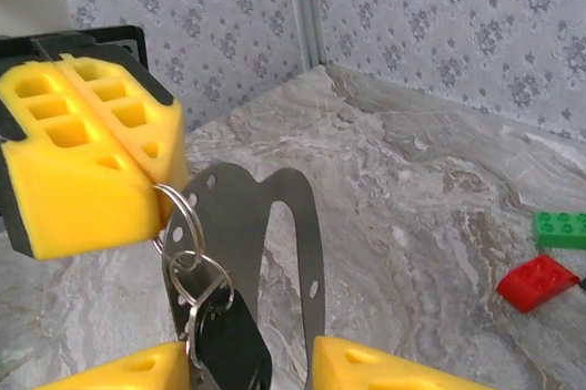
Operator: How far are the pincers' tips from the red block at <538, 279>?
Robot: Around 39.2 cm to the red block at <538, 279>.
Operator: gripper pushed 49 cm where it points... still short of the green block at <558, 229>?
Robot: no
Operator: Which way must you shift to be aligned with the green block at <558, 229>: left or right?
Robot: I'm going with right.
